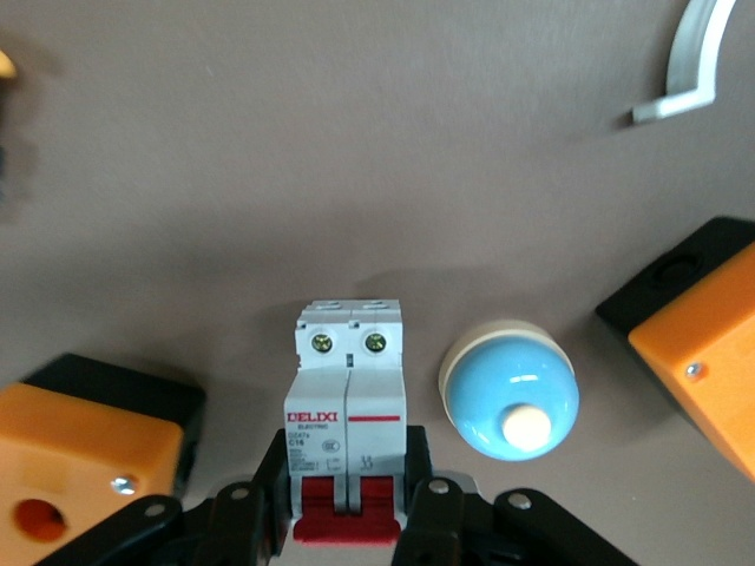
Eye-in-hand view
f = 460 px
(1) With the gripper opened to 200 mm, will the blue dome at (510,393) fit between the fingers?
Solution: yes
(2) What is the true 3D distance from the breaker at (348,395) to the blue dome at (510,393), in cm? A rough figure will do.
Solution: 8
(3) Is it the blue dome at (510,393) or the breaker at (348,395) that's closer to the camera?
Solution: breaker
